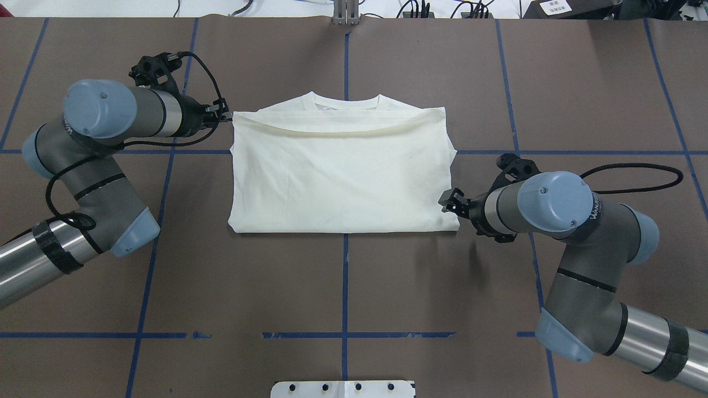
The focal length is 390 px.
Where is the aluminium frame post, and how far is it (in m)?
(345, 12), 0.991 m
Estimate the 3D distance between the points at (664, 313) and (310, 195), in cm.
76.9
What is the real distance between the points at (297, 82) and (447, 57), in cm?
39.1
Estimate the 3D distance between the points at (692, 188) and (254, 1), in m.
1.27
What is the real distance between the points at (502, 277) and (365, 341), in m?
0.31
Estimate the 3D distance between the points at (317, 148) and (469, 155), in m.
0.35
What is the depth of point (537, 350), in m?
0.75
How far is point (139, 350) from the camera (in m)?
0.74
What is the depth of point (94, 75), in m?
0.97
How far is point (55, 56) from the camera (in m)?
0.98
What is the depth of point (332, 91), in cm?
95.8
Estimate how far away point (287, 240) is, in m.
0.82
